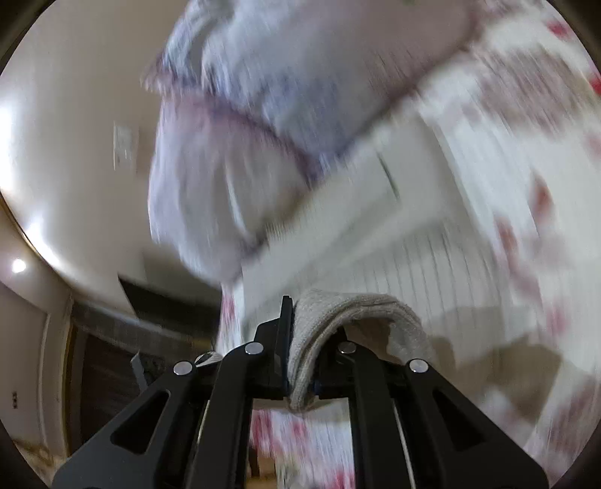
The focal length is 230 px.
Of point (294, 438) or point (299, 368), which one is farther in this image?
point (294, 438)

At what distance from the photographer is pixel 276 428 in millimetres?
280

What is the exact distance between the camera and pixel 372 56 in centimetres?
20.6

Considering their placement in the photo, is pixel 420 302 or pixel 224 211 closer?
pixel 420 302

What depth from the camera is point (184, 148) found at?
358 millimetres

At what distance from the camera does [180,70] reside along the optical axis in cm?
28.1

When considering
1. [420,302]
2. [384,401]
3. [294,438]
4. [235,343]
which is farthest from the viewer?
[235,343]

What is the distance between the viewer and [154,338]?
2.63 meters

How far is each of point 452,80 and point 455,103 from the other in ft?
0.15

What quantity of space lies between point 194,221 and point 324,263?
1.014 ft

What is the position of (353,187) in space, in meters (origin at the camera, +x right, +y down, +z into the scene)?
(0.076, -0.079, 0.312)

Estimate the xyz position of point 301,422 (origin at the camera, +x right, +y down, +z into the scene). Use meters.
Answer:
(0.003, 0.230, 0.241)

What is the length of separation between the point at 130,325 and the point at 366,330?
3550 mm

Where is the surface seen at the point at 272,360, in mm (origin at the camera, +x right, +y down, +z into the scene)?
(-10, 42, 78)

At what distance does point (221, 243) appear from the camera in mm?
519

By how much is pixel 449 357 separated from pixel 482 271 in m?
0.07

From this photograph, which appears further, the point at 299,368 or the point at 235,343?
the point at 235,343

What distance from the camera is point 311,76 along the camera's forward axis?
0.24 metres

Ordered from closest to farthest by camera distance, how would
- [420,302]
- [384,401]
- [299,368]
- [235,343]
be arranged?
[384,401]
[299,368]
[420,302]
[235,343]

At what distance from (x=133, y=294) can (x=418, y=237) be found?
127.8 centimetres

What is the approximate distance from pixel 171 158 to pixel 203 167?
0.244 feet

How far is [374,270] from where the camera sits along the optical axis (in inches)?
9.29

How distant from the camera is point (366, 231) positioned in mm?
266
